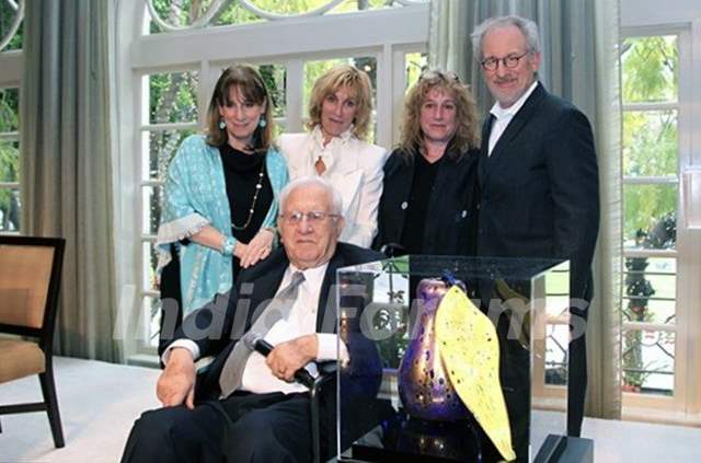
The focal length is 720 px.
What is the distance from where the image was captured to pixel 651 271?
3242mm

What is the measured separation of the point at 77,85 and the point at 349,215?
243 centimetres

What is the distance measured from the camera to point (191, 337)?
1.98 m

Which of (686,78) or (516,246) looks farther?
(686,78)

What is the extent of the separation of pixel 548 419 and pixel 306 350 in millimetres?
620

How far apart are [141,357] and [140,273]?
51cm

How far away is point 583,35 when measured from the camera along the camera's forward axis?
9.96 ft

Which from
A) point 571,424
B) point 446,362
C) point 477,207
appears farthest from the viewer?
point 477,207

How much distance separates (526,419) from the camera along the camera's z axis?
1.36 metres

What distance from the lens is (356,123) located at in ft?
8.32

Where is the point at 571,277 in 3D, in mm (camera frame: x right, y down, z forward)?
(598, 125, 1942)

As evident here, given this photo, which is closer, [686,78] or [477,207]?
[477,207]

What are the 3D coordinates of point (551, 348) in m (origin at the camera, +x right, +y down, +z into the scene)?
(0.40, 0.23, 1.43)

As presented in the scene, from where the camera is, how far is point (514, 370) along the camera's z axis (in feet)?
4.45

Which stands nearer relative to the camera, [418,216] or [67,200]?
[418,216]

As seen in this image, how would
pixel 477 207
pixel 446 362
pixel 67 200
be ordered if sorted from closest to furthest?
pixel 446 362 → pixel 477 207 → pixel 67 200

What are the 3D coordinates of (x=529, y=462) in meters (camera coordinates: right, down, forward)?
(0.35, 0.45, 1.40)

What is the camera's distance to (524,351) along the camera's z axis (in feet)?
4.38

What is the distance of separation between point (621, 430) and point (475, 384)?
1.94 m

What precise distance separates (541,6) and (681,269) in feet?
4.29

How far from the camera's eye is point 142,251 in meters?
4.35

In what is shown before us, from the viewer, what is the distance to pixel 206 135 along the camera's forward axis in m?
2.54

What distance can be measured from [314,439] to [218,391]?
404mm
